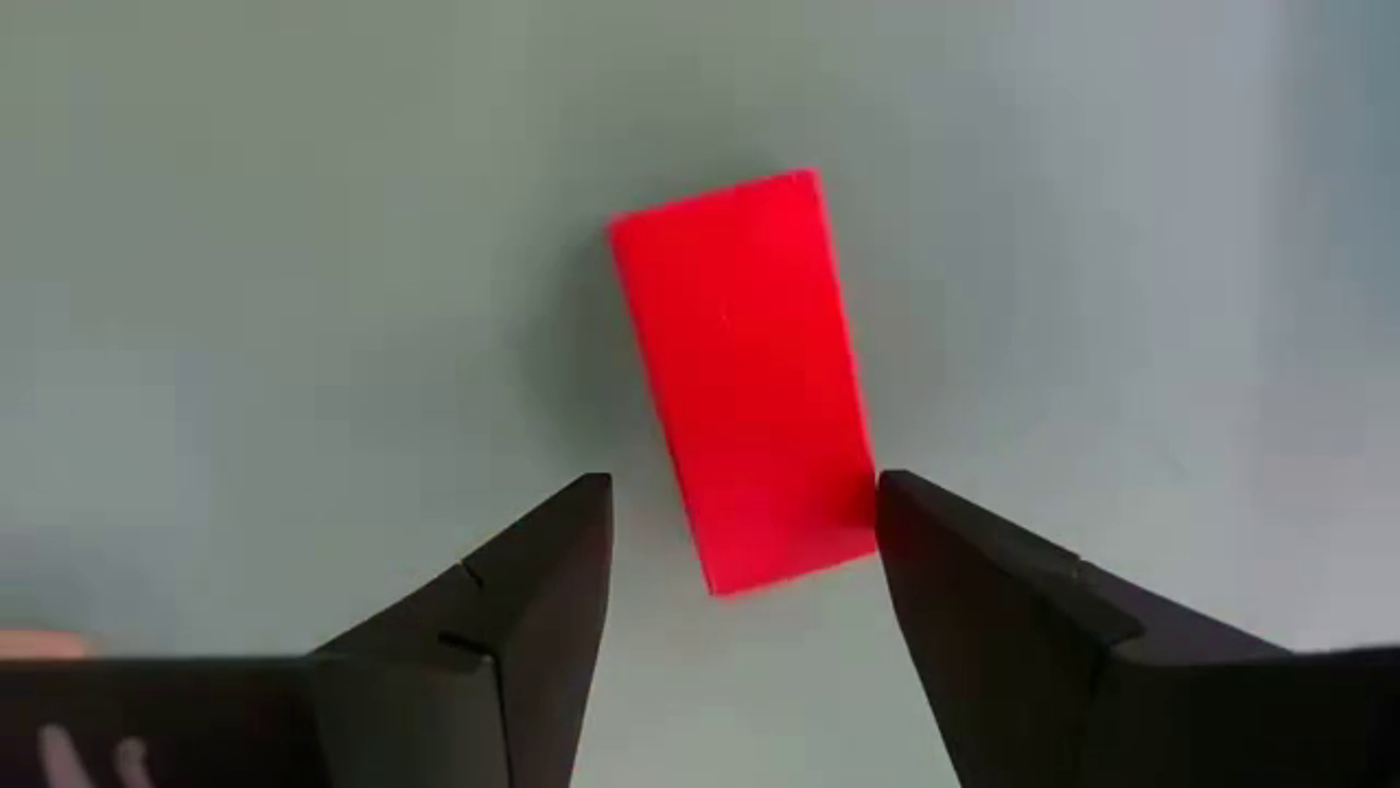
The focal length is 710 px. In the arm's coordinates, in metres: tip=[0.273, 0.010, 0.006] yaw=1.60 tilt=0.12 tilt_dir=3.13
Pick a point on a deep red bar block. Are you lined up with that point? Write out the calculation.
Deep red bar block: at (744, 373)
Going straight down, the gripper lands at: (766, 508)
Gap right in the image ≈ -0.003 m
Gap up in the image ≈ 0.022 m
Image right, in the arm's axes = (cos(yaw), sin(yaw)) = (cos(1.60), sin(1.60)) = (-0.029, 1.000)
Image up, in the arm's axes = (-sin(yaw), cos(yaw)) = (-1.000, -0.029)
Move = gap right × image right + gap up × image up = -0.003 × (-0.029, 1.000) + 0.022 × (-1.000, -0.029) = (-0.022, -0.004) m
Target = tip + move = (0.273, 0.010) + (-0.022, -0.004) = (0.251, 0.006) m
Distance to move = √((-0.022)² + (-0.004)²) = 0.022 m
Lined up (within 0.02 m)? 0.022 ≥ 0.02, so no
